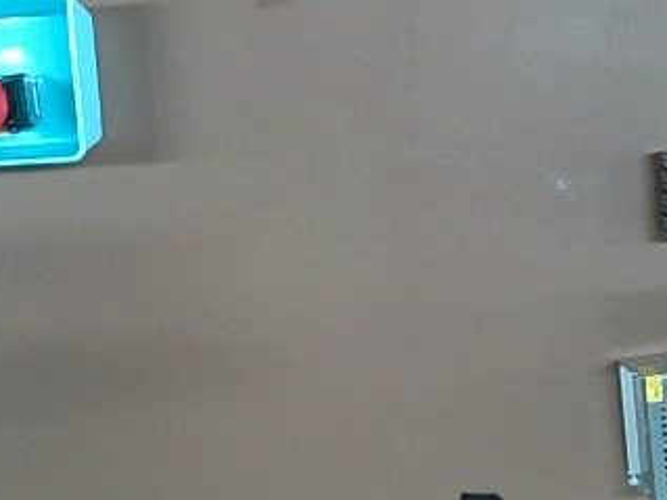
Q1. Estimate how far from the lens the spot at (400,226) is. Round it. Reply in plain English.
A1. The estimated depth of the spot at (400,226) from the camera is 23 inches.

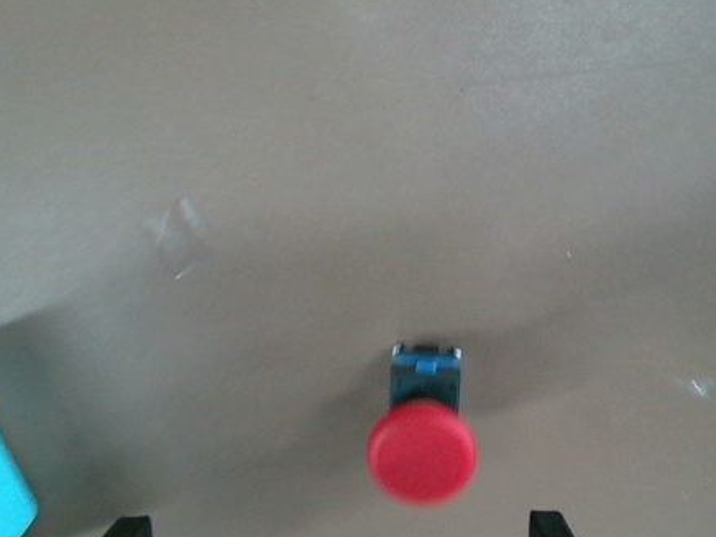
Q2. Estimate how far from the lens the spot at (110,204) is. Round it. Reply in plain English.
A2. The estimated depth of the spot at (110,204) from the camera is 11 inches.

